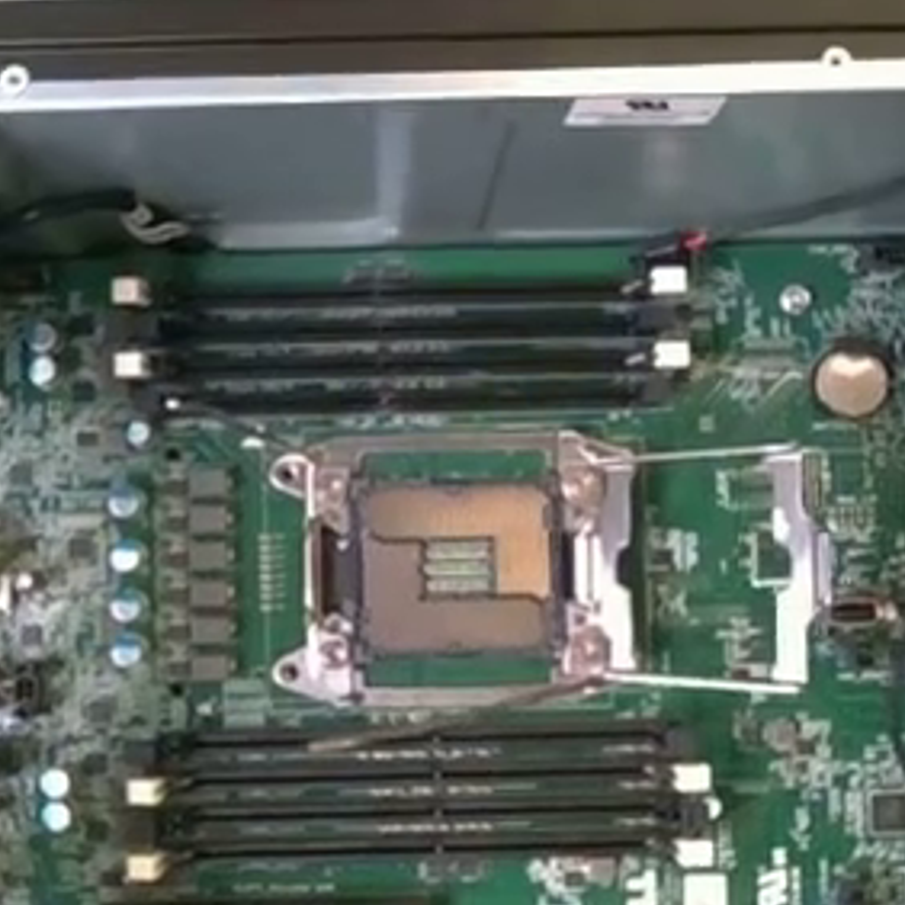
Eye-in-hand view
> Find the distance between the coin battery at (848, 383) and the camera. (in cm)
35.5 cm
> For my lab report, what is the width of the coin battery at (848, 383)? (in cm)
2.4 cm
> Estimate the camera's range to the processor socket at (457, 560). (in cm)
35.7 cm
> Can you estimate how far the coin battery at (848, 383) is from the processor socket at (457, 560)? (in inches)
4.8 in
